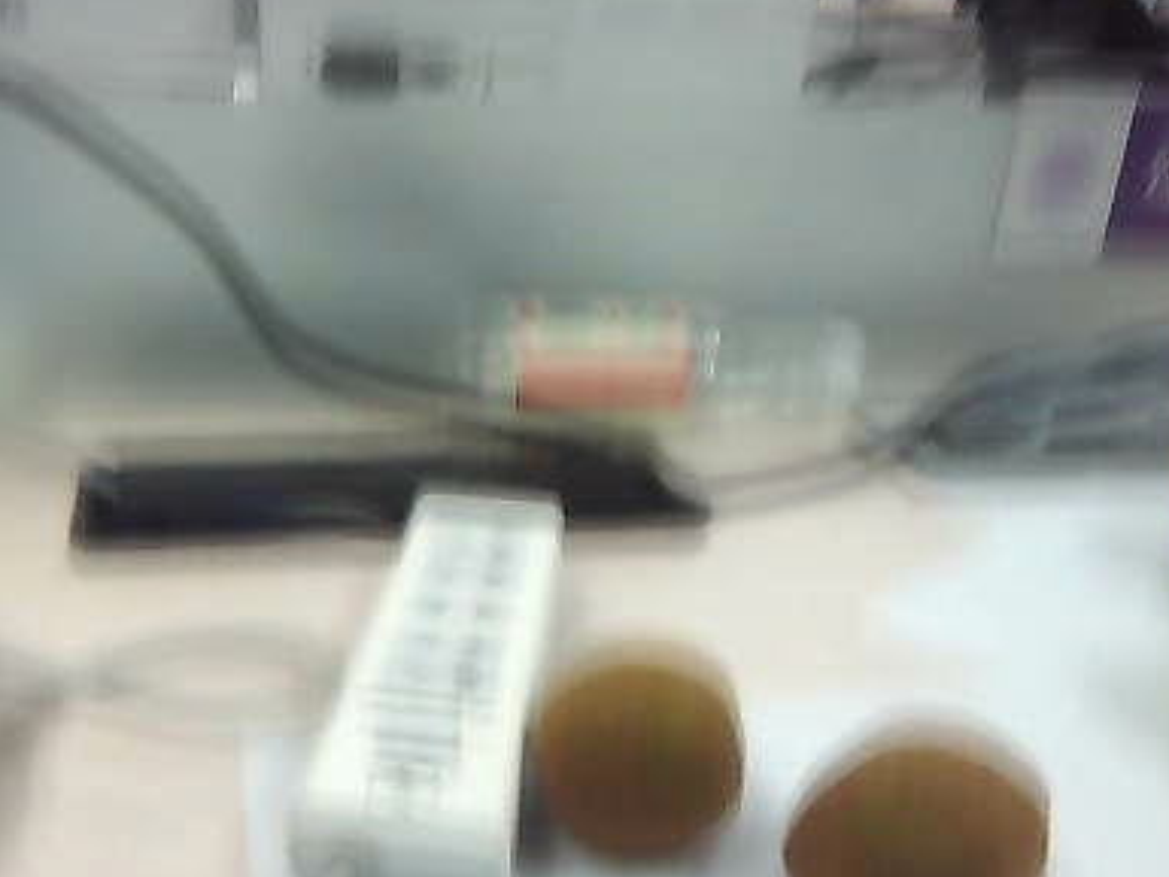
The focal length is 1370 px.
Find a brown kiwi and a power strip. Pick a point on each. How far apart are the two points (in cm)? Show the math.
Brown kiwi: pixel (918, 854), depth ~ 32.1 cm
Power strip: pixel (411, 793), depth ~ 34.7 cm
Offset across the image ~ 11.9 cm
Depth offset = 34.7 - 32.1 = 2.6 cm
Total distance = sqrt(offset across the image**2 + depth offset**2) = sqrt(11.9**2 + 2.6**2) = 12.2 cm
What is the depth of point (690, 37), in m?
0.763
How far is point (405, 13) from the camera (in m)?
0.759
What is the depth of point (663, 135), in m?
0.652
